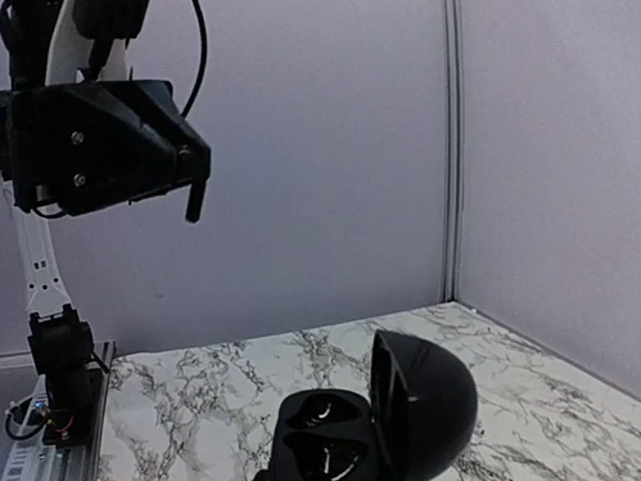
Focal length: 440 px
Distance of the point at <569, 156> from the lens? 64.7 centimetres
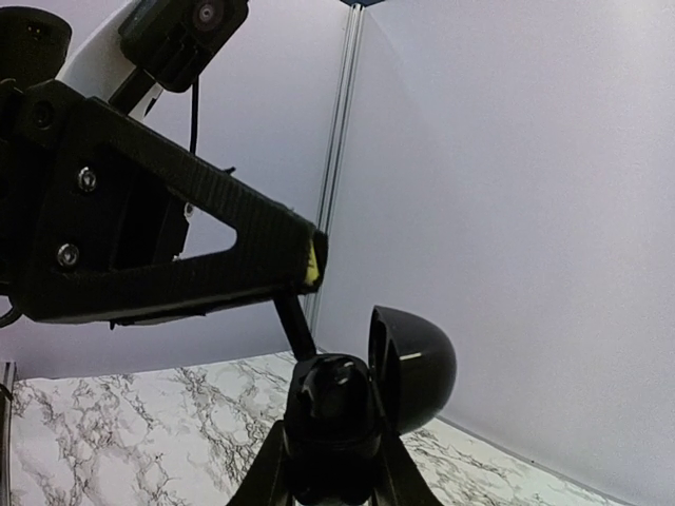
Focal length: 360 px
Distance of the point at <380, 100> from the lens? 83.3 centimetres
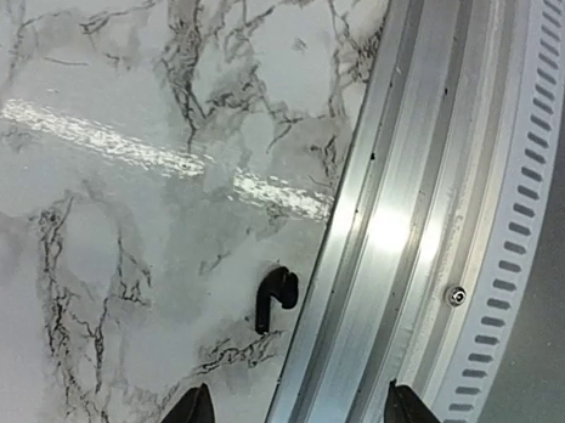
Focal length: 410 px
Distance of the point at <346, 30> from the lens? 17.8 centimetres
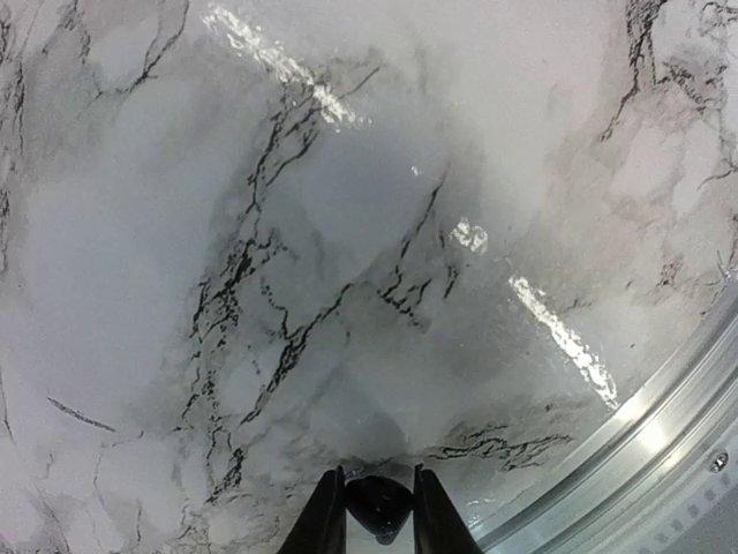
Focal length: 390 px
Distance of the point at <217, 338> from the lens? 8.7 centimetres
